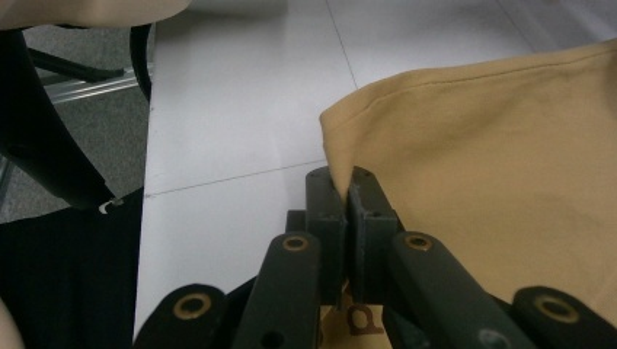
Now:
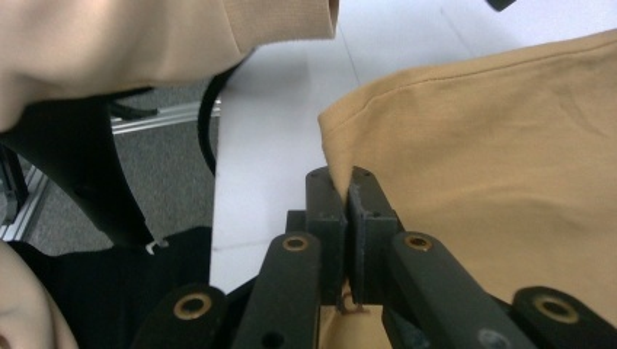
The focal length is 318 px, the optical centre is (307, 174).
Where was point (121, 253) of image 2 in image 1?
[69, 215]
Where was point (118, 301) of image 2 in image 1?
[64, 267]
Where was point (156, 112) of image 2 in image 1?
[122, 73]
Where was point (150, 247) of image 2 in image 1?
[103, 207]
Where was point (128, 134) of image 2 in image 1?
[94, 98]
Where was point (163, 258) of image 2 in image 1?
[117, 219]
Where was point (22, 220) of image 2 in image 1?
out of view
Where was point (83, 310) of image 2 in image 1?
[23, 279]
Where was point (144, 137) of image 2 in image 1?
[112, 100]
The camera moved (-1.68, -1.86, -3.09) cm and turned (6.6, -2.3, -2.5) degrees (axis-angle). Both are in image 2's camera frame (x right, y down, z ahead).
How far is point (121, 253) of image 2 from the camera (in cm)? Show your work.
Same point in image 1: (69, 215)
Lens distortion: small
Corrected for the turn = (69, 215) rotated by (-6.6, 2.3, 2.5) degrees = (82, 241)
Parallax in x = 82 - 121 = -39 px
Pixels from centre = 82 - 307 = -225 px
Depth = (focal length * move right - pixels from centre * move ahead) / parallax = (318 * (-1.68) - (-225) * (-3.09)) / (-39) = (-534.24 - 695.25) / (-39) = -1229.49 / (-39) = 31.5 cm
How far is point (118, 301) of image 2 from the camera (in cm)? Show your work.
Same point in image 1: (64, 267)
Lens distortion: small
Corrected for the turn = (64, 267) rotated by (-6.6, 2.3, 2.5) degrees = (70, 294)
Parallax in x = 70 - 118 = -48 px
Pixels from centre = 70 - 307 = -237 px
Depth = (focal length * move right - pixels from centre * move ahead) / parallax = (318 * (-1.68) - (-237) * (-3.09)) / (-48) = (-534.24 - 732.33) / (-48) = -1266.57 / (-48) = 26.4 cm
